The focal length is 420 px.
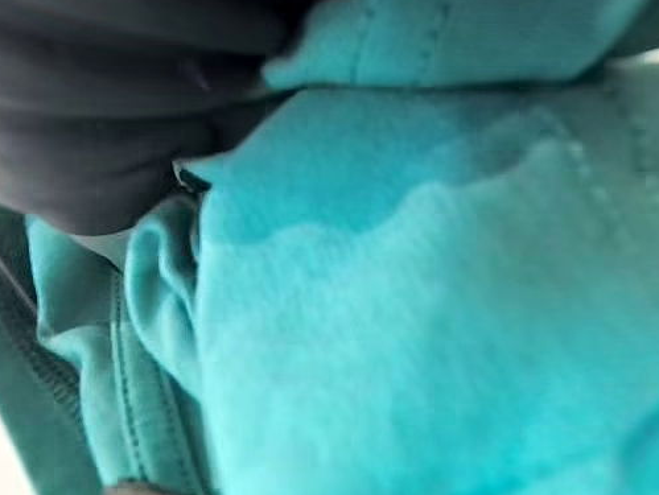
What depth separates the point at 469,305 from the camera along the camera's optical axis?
7.0 centimetres

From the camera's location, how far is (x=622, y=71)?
2.93 inches

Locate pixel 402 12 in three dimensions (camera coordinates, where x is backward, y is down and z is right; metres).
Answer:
(-0.070, -0.039, 0.012)

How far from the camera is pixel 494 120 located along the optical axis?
75mm

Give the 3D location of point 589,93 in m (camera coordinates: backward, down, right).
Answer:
(-0.074, -0.027, 0.046)

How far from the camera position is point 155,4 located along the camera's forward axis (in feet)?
0.204

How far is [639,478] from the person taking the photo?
0.232 feet

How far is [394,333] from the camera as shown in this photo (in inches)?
2.86

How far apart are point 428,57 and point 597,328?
5.4cm

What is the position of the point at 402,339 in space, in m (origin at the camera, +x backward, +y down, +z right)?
(-0.072, 0.016, 0.013)

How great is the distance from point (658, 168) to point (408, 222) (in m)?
0.043

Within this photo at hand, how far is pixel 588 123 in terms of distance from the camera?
0.072 m

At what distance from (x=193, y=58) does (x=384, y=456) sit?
76 mm

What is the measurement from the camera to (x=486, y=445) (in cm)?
7.2

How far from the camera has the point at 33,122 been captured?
7.5 cm

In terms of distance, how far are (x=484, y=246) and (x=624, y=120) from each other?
0.033 m

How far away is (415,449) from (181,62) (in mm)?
77
